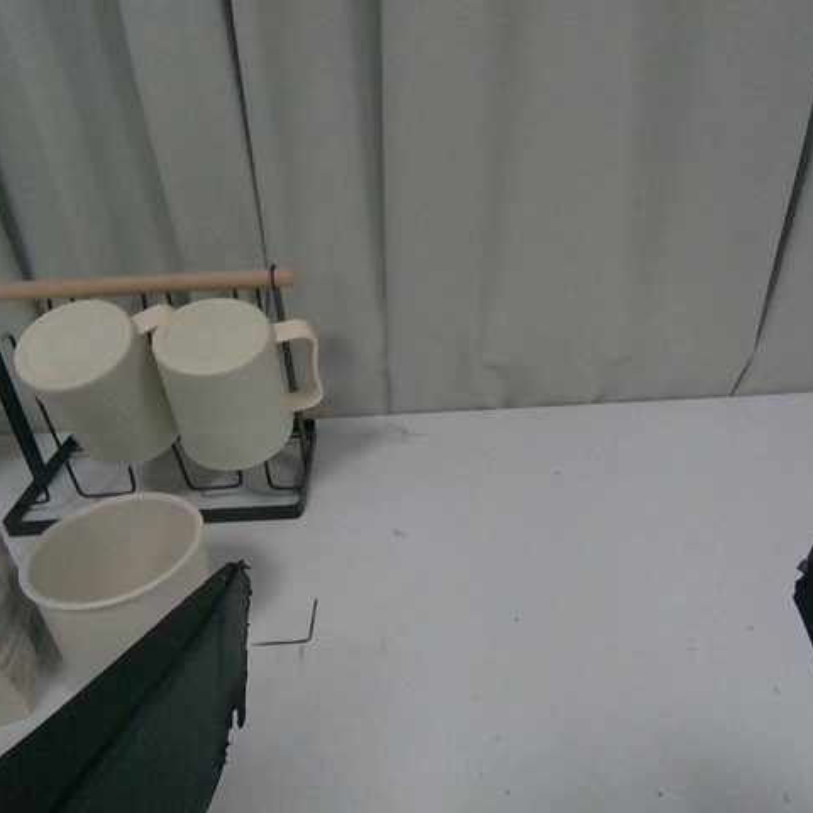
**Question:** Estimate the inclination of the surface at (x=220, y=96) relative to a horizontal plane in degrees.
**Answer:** 82°.

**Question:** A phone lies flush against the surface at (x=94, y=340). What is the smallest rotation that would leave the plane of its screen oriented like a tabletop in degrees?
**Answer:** 28°.

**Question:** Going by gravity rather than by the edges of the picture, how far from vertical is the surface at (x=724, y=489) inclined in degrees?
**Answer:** 90°.

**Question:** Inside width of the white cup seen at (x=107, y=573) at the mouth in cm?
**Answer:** 8.8 cm.

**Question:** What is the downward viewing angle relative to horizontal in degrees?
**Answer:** 29°.

